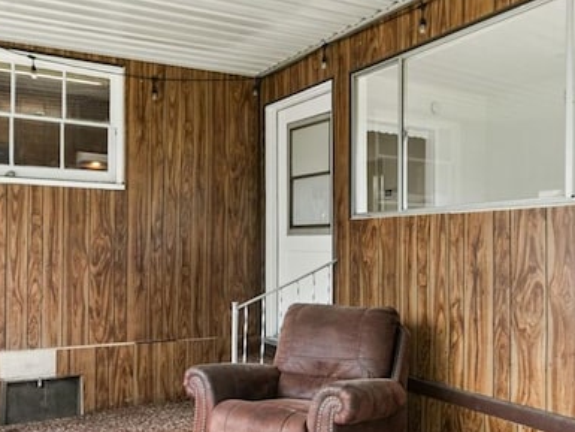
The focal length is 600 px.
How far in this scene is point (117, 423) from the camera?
4243 mm

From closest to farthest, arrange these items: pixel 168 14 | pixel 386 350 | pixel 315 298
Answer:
pixel 386 350 < pixel 168 14 < pixel 315 298

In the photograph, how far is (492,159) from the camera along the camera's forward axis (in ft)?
12.2

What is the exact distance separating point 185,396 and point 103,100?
8.29 feet

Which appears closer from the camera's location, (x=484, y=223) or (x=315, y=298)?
(x=484, y=223)

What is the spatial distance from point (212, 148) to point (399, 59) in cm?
189

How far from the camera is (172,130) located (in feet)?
16.6

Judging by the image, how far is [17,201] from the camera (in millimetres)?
4370

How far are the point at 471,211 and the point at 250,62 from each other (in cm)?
241

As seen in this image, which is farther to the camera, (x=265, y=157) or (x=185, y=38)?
(x=265, y=157)

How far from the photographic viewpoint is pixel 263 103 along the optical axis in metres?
5.42

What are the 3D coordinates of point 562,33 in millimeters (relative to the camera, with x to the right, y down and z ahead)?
(1359, -902, 3169)

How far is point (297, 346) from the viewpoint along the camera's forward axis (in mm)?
3579

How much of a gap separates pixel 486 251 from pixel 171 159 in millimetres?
2724

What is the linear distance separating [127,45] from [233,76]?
43.0 inches

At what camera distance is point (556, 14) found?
10.5 feet

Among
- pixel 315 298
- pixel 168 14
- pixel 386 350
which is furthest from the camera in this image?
pixel 315 298

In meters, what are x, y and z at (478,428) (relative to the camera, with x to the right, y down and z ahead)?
(1.05, 1.17, 3.38)

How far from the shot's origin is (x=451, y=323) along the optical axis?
11.7ft

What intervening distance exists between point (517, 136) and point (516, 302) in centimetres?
102

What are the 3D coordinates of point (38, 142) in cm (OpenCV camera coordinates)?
(-191, -56, 453)

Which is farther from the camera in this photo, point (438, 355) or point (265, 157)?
point (265, 157)

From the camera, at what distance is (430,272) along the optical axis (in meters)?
3.71
